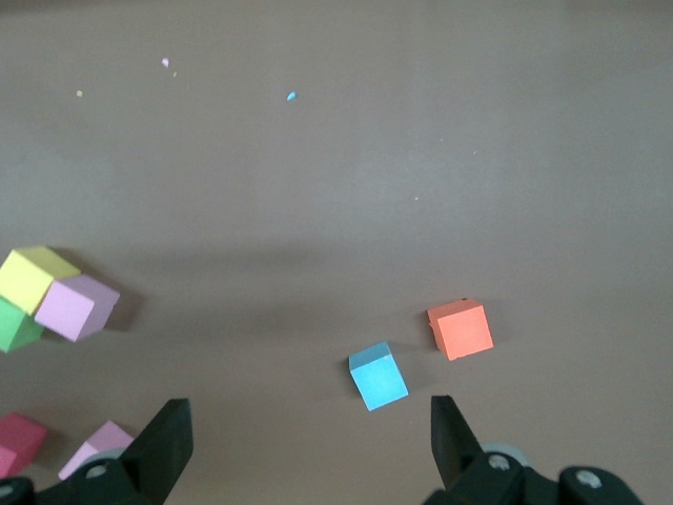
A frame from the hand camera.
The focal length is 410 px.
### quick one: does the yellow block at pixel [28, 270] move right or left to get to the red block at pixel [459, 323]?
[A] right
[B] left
[A]

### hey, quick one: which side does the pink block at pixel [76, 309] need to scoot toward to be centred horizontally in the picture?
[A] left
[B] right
[B]

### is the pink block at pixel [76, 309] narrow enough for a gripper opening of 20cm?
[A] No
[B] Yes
[B]

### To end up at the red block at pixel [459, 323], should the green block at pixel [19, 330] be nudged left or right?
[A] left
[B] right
[B]

